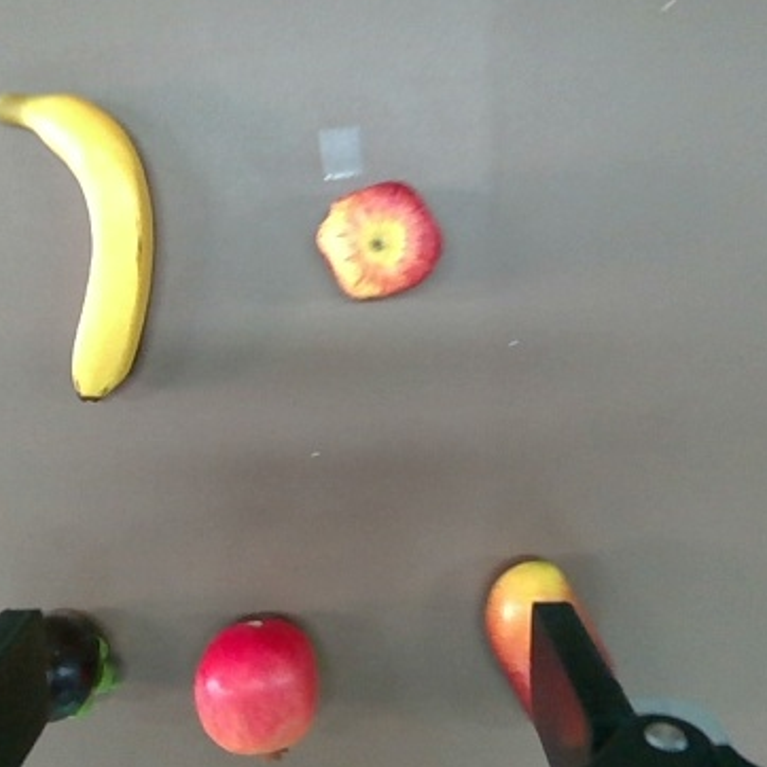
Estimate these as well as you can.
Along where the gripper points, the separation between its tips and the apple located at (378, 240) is 30.2 cm.
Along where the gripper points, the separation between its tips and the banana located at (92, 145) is 32.8 cm.
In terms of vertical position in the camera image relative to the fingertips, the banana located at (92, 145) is further up.
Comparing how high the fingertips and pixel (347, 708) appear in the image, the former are higher.
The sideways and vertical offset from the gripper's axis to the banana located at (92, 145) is 13.9 cm to the left and 13.3 cm up.
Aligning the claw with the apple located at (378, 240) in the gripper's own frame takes 2.8 cm to the right and 7.7 cm up.
